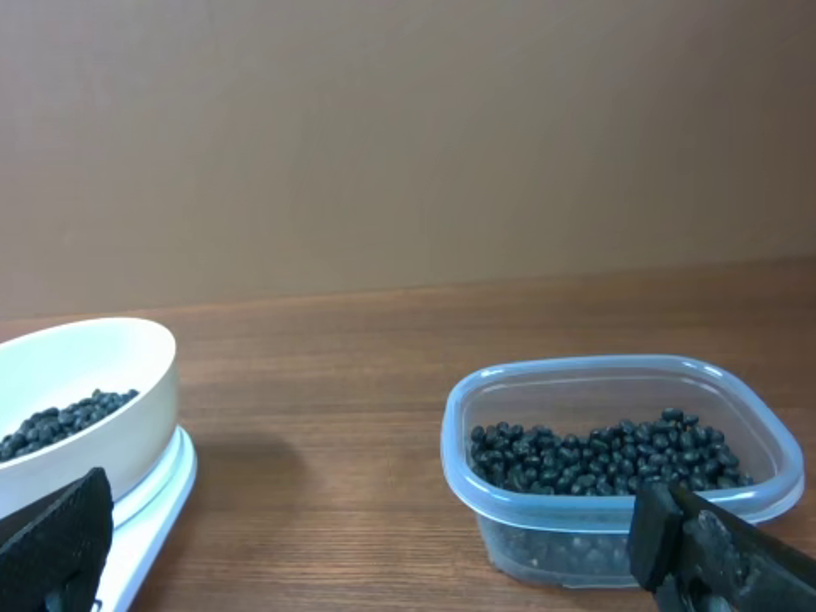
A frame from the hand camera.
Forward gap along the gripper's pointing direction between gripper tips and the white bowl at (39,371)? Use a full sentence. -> The approach-axis offset between the TCP and the white bowl at (39,371) is 26.6 centimetres.
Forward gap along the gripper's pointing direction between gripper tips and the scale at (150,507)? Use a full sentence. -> The approach-axis offset between the TCP and the scale at (150,507) is 17.8 centimetres.
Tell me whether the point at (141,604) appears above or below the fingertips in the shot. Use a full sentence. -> In the shot, the point at (141,604) is below the fingertips.
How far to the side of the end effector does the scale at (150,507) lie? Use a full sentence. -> The side offset from the fingertips to the scale at (150,507) works out to 14.0 centimetres left.
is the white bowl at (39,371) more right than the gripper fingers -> no
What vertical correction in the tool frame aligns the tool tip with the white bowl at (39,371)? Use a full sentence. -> The TCP, moving up or down in gripper coordinates to center on the white bowl at (39,371), needs to go 13.7 centimetres down.
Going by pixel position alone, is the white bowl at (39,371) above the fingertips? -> Yes.
